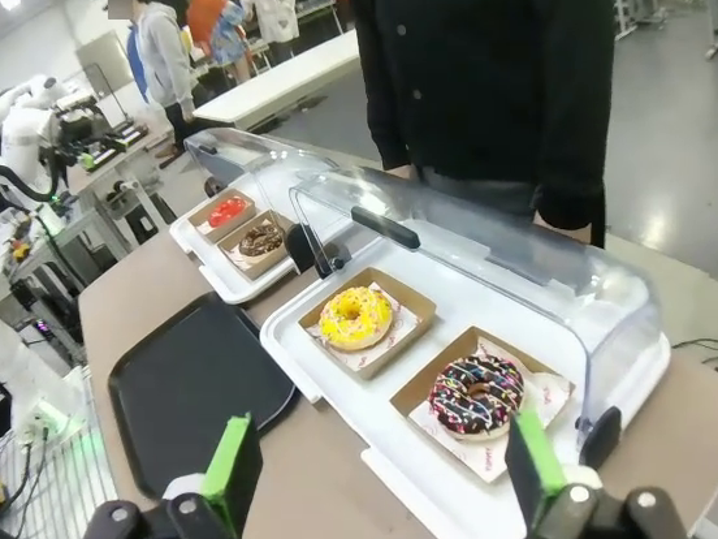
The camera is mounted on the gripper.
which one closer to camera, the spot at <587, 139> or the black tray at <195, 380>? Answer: the spot at <587, 139>
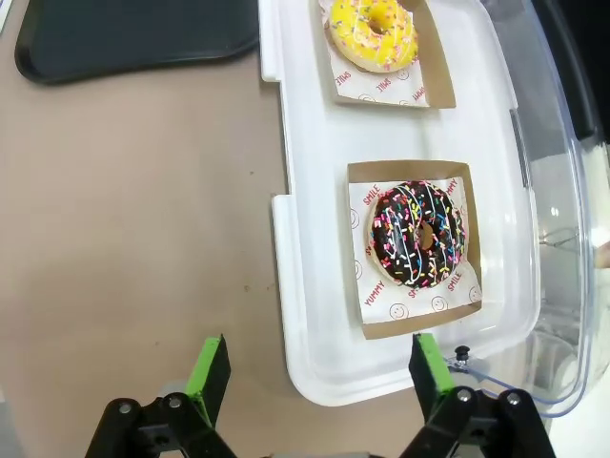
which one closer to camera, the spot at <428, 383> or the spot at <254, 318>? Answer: the spot at <428, 383>
